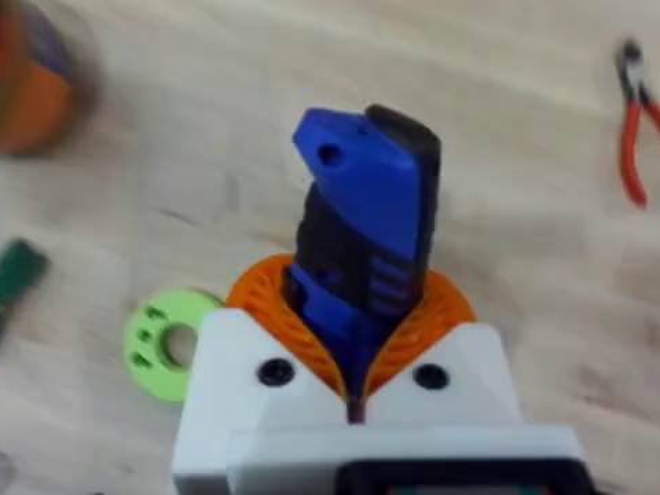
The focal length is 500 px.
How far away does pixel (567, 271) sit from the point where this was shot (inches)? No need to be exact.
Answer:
About 16 in.
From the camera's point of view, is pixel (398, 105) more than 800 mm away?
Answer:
No.
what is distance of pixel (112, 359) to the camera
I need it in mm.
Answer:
About 432 mm.
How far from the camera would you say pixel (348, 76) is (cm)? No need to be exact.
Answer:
About 43 cm.
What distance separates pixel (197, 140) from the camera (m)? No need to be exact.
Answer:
About 0.43 m.
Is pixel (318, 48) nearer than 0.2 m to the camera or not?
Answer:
No.
